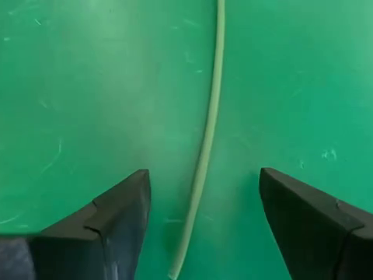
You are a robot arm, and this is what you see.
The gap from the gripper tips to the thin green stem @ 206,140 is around 1.9 cm.
